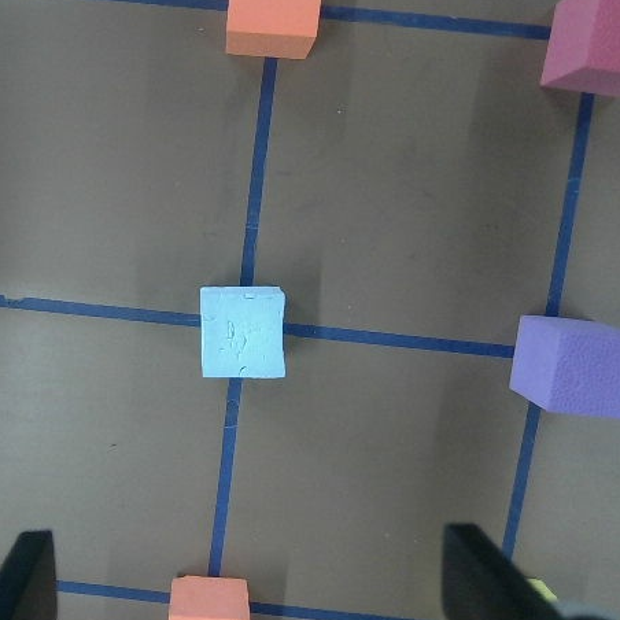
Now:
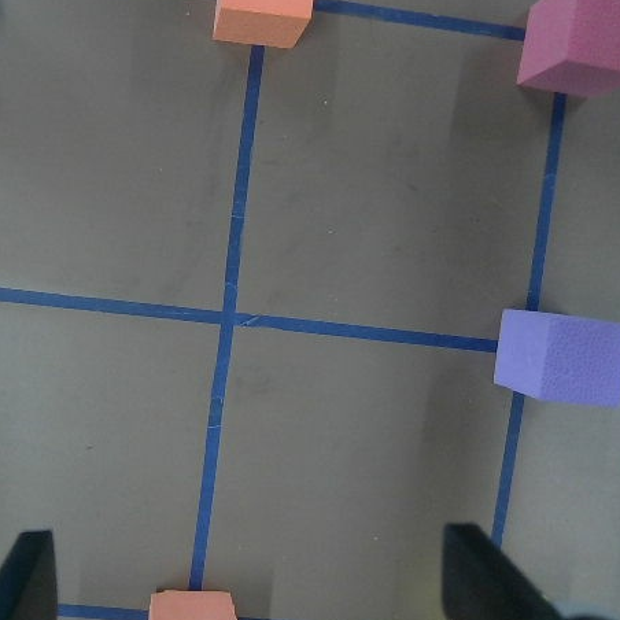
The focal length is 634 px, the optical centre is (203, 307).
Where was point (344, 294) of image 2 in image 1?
[358, 301]
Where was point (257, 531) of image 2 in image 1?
[272, 525]
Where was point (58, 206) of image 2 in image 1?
[80, 220]
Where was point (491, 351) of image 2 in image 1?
[508, 357]
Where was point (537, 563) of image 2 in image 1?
[551, 563]
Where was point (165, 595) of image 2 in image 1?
[185, 581]
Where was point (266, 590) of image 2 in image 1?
[281, 579]
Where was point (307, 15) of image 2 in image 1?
[313, 34]
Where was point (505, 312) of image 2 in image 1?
[523, 318]
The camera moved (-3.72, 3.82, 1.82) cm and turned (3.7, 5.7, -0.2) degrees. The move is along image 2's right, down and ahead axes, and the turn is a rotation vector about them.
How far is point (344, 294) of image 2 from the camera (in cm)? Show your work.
In image 1: (358, 301)
Lens distortion: small
Without the rotation = (358, 301) rotated by (-3.7, -5.7, 0.2) degrees = (293, 342)
Shift in x = 293 − 344 = -51 px
Pixels from centre = 293 − 203 = 90 px
Depth = (focal length × move right − pixels from centre × move ahead) / shift = (634 × (-3.72) − 90 × 1.82) / (-51) = (-2358.48 − 163.8) / (-51) = -2522.28 / (-51) = 49.5 cm
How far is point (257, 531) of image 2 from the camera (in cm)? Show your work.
In image 1: (272, 525)
Lens distortion: small
Without the rotation = (272, 525) rotated by (-3.7, -5.7, 0.2) degrees = (209, 571)
Shift in x = 209 − 257 = -48 px
Pixels from centre = 209 − 203 = 6 px
Depth = (focal length × move right − pixels from centre × move ahead) / shift = (634 × (-3.72) − 6 × 1.82) / (-48) = (-2358.48 − 10.92) / (-48) = -2369.4 / (-48) = 49.4 cm
